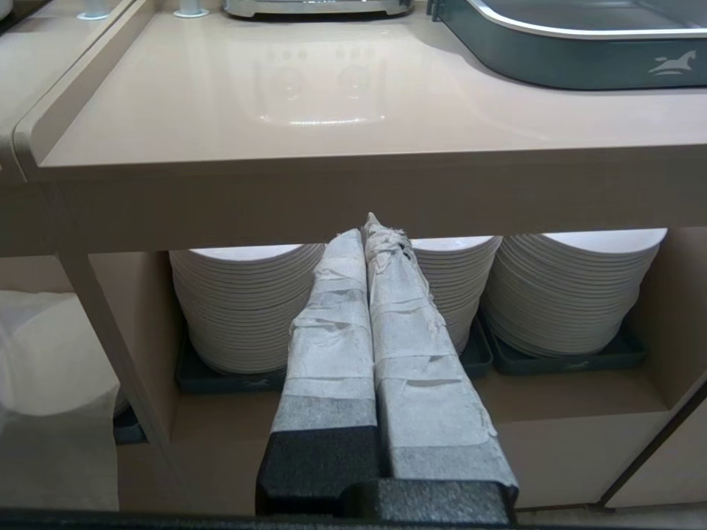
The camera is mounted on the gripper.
distance from the stacked white plates at (574, 287) to the surface at (668, 307) is roughly 0.183 m
distance from the surface at (403, 138) to the surface at (2, 199) is roughly 0.355 m
distance from the surface at (647, 54) to the surface at (630, 79) is roughly 0.027 m
